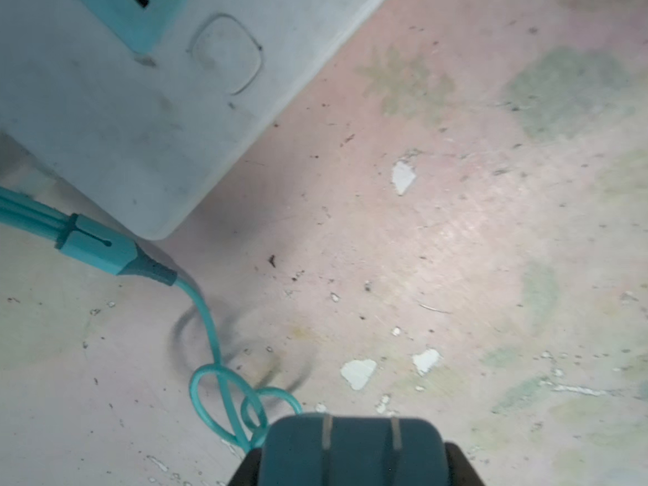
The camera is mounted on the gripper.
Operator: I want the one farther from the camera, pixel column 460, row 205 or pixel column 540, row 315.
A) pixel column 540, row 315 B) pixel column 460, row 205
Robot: A
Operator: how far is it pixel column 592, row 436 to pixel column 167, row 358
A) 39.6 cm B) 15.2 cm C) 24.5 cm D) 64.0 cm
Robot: C
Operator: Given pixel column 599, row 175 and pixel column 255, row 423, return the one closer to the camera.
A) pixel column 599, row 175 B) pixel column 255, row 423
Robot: A
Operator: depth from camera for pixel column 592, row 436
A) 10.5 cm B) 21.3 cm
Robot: B
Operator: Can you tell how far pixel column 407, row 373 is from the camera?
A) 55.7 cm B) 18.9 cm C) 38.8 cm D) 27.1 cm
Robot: B
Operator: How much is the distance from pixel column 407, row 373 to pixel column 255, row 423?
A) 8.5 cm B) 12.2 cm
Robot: A
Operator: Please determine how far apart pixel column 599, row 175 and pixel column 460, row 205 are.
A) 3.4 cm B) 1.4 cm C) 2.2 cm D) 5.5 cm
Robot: D
